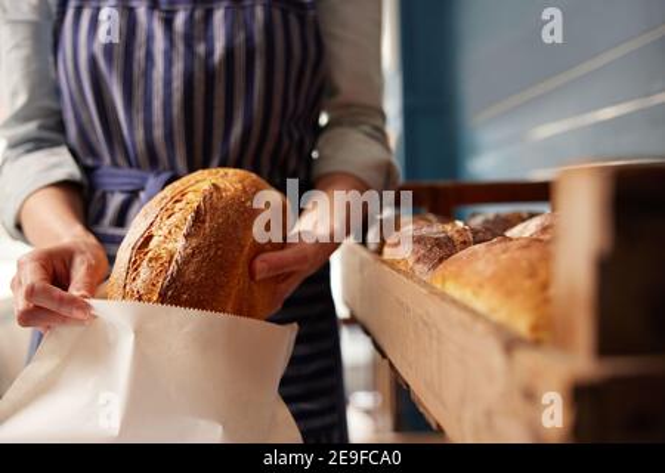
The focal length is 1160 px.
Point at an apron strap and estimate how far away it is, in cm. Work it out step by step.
Location: (129, 181)
Endpoints: (87, 176), (172, 181)
Size in pixels = √((172 − 87)² + (181 − 176)²) = 85 px
Actual size ≈ 9.4 cm
Distance from the camera = focal length × actual size / size in pixels = 1160 × 9.4 / 85 = 128.3 cm
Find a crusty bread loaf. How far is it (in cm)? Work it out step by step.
Location: (197, 247)
Endpoints: (110, 297), (282, 197)
Size in pixels = √((282 − 110)² + (297 − 197)²) = 199 px
Actual size ≈ 16.6 cm
Distance from the camera = focal length × actual size / size in pixels = 1160 × 16.6 / 199 = 96.8 cm
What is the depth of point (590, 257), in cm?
59.2
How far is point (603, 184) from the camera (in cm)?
58.3
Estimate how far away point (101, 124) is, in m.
1.29
